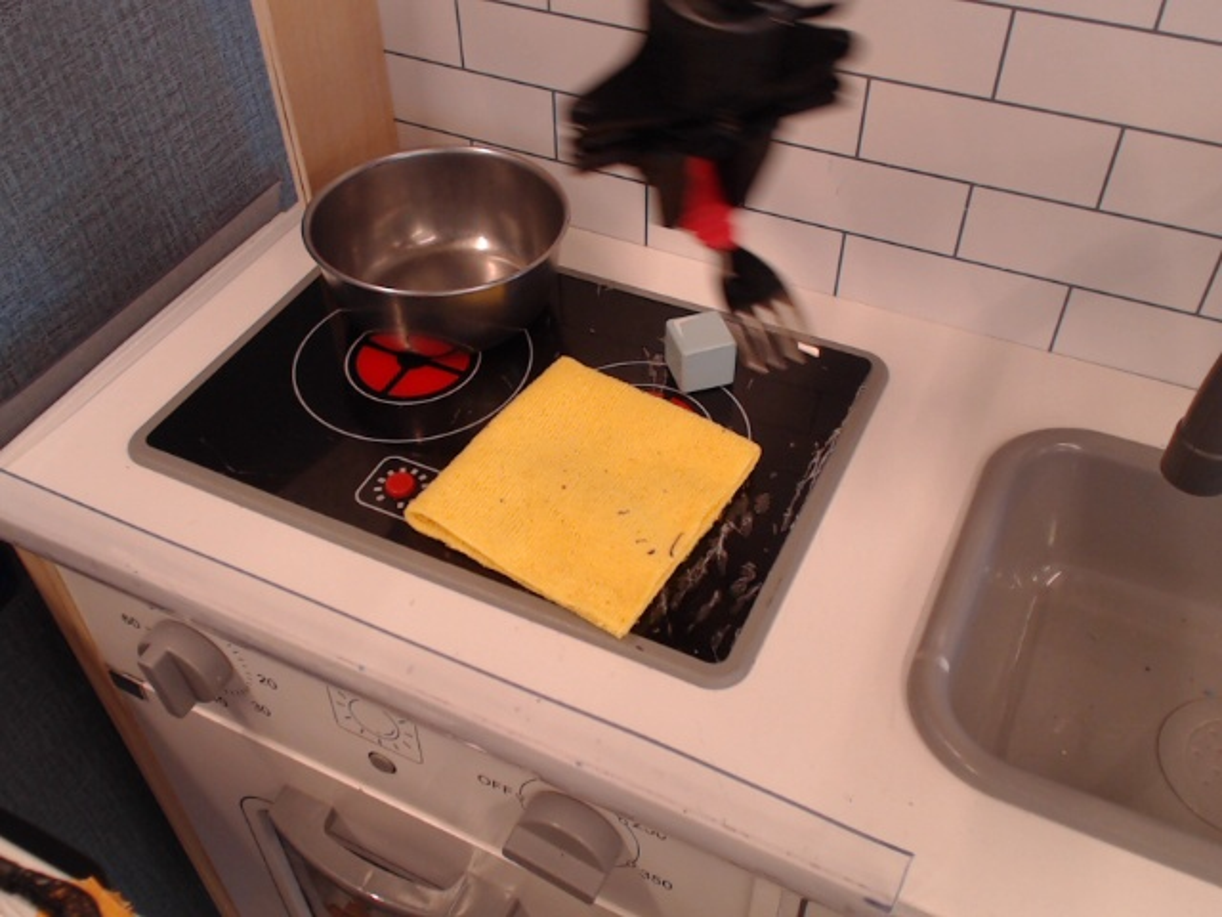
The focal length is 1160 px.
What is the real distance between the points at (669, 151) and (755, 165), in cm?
4.1
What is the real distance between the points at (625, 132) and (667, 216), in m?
0.043
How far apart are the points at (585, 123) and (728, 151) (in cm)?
7.3
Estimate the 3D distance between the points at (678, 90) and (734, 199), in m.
0.067
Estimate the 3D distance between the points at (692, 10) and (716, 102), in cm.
4.4
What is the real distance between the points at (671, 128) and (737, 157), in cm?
3.8
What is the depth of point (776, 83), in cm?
38.8
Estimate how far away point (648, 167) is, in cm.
40.7
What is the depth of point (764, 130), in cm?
40.2
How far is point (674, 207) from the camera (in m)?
0.428
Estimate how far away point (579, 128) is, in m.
0.380
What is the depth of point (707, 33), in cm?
34.2
